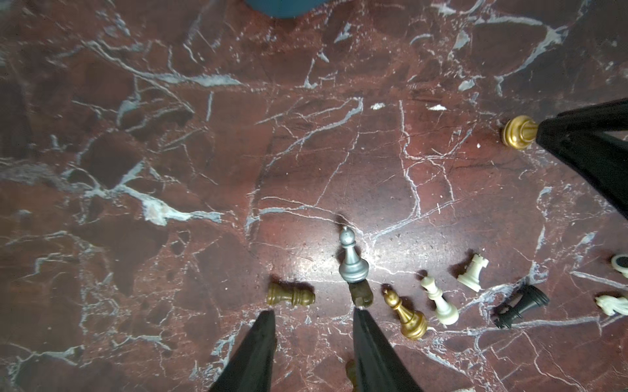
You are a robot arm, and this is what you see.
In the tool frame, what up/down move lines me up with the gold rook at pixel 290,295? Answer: In gripper coordinates, the vertical correction needed to align with the gold rook at pixel 290,295 is 7.3 centimeters down.
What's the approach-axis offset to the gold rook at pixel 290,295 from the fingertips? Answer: Moving straight along its axis, the tool tip reaches the level of the gold rook at pixel 290,295 after 7.3 centimeters.
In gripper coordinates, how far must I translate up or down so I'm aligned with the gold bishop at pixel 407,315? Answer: The up/down move of the end effector in its own frame that lines it up with the gold bishop at pixel 407,315 is 9.0 centimeters down.
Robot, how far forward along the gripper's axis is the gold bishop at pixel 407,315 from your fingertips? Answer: Along the tool axis, the gold bishop at pixel 407,315 sits beyond the tool tip by 6.7 centimeters.
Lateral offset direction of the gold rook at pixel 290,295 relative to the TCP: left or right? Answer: Aligning the TCP with the gold rook at pixel 290,295 requires a shift to the left.
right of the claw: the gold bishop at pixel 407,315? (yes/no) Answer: Yes.
